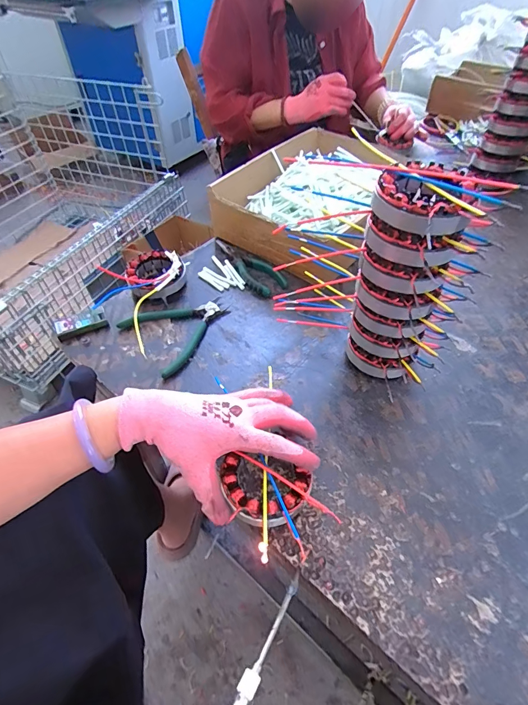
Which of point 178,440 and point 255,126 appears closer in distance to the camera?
point 178,440

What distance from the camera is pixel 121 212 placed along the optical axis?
1.172 metres

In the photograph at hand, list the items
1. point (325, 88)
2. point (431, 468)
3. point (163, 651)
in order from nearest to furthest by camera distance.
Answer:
point (431, 468) → point (163, 651) → point (325, 88)

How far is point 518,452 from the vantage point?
40.7 cm

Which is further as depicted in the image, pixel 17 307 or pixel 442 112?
pixel 442 112

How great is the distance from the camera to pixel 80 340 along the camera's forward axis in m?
0.515

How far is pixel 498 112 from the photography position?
70.4 cm

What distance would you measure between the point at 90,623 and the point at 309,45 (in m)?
1.176

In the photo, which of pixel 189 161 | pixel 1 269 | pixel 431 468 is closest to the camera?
pixel 431 468

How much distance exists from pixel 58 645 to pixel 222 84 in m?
1.075

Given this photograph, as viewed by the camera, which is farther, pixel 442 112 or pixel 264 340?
pixel 442 112

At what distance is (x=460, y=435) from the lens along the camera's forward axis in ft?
1.380

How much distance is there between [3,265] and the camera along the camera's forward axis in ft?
4.525

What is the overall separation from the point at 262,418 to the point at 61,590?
24.6 cm

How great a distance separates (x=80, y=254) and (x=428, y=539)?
103.8 cm

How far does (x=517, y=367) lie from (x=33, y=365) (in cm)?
106.5

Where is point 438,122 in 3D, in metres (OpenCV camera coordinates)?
(0.459, -0.603, 0.994)

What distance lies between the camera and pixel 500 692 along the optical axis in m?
0.279

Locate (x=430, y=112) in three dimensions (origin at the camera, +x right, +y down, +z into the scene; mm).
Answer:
(450, -647, 1021)

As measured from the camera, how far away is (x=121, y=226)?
3.860 ft

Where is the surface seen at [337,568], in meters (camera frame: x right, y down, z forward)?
(0.065, 0.190, 0.333)

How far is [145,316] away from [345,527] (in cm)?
37.2

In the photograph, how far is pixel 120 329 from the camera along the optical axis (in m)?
0.530
